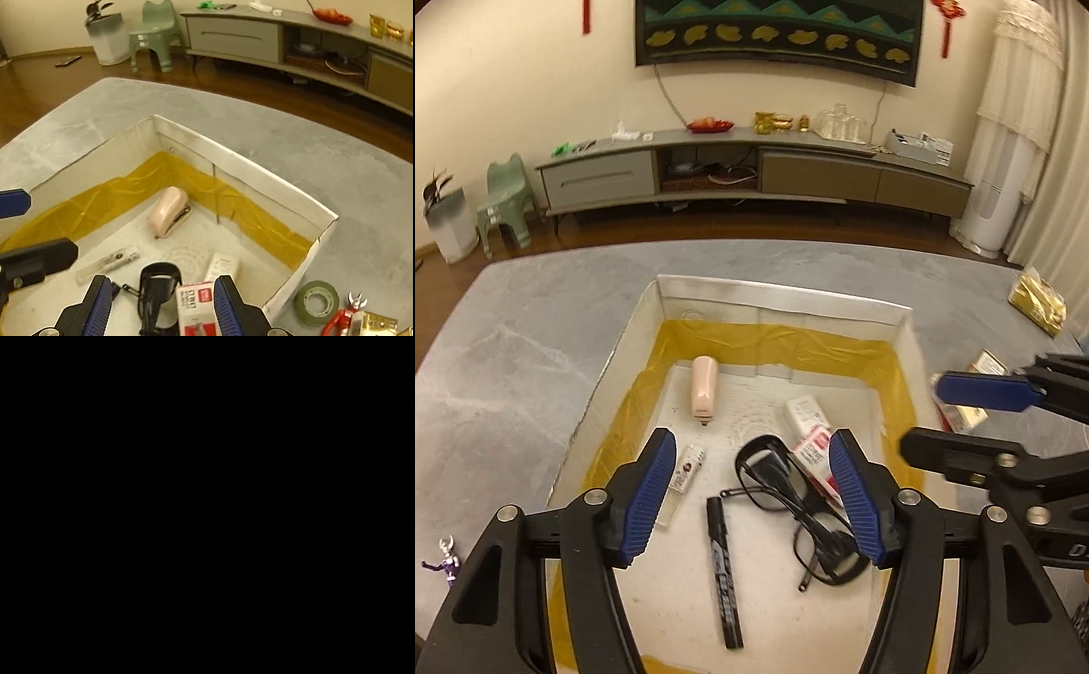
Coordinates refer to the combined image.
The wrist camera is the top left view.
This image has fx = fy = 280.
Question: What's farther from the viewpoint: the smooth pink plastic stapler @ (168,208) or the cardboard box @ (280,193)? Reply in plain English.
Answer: The farther one is the smooth pink plastic stapler.

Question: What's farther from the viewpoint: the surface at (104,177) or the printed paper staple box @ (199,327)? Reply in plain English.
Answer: The farther one is the surface at (104,177).

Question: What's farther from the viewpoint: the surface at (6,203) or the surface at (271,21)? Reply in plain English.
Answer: The farther one is the surface at (271,21).

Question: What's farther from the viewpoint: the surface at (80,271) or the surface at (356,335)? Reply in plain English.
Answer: The farther one is the surface at (80,271).

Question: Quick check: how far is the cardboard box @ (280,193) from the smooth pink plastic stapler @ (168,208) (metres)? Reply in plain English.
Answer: Around 0.15 metres.

